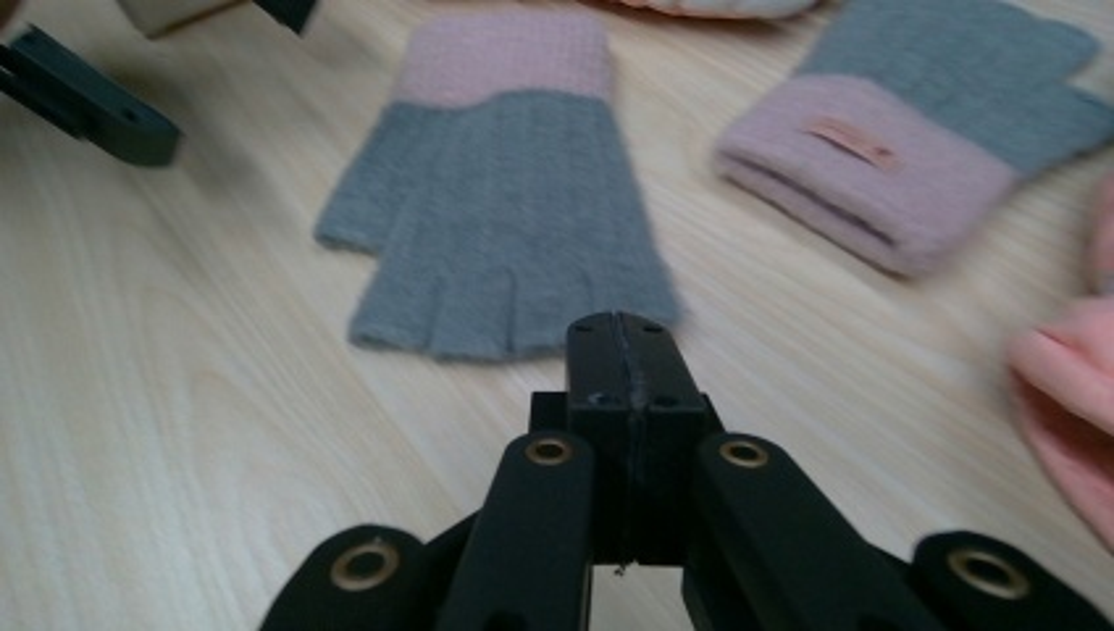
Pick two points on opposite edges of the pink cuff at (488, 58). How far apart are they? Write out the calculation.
True size ≈ 8.7 cm
Endpoints: (404, 63), (606, 52)
Size in pixels = √((606 − 404)² + (63 − 52)²) = 202 px
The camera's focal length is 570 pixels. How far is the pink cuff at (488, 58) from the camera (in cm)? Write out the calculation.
Distance = focal length × true size / size in pixels = 570 × 8.7 / 202 = 24.5 cm
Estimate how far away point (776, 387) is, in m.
0.156
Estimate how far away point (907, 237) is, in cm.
16.4
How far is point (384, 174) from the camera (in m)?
0.198
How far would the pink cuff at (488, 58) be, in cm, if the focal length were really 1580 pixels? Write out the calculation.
Distance = focal length × true size / size in pixels = 1580 × 8.7 / 202 = 68.0 cm
